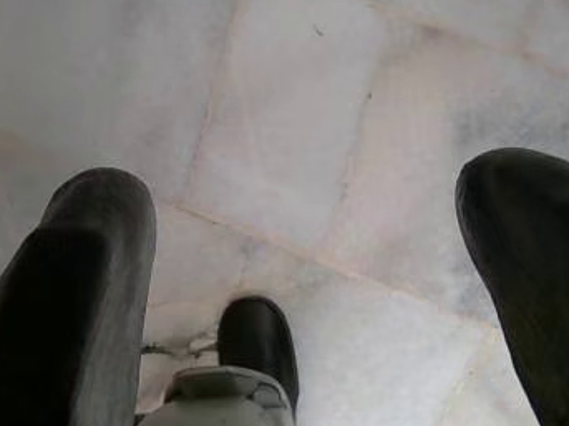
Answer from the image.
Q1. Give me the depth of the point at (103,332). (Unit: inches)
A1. 2.6

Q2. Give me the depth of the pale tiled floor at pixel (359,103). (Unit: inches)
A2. 25.4

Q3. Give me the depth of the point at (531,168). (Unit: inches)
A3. 3.7

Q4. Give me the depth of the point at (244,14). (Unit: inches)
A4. 25.4

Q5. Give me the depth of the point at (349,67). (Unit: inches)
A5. 25.4

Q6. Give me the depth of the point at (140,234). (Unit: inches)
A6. 3.5

